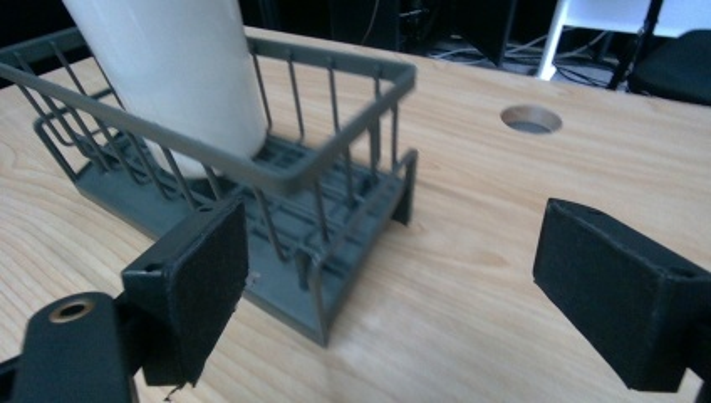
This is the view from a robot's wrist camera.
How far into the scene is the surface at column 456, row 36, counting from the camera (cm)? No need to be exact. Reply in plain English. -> The distance from the camera to the surface at column 456, row 36 is 202 cm.
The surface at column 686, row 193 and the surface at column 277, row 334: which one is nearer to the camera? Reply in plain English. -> Of the surface at column 686, row 193 and the surface at column 277, row 334, the shallower in depth is the surface at column 277, row 334.
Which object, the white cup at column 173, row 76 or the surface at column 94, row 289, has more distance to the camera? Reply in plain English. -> Measured from the camera, the farther of the white cup at column 173, row 76 and the surface at column 94, row 289 is the surface at column 94, row 289.
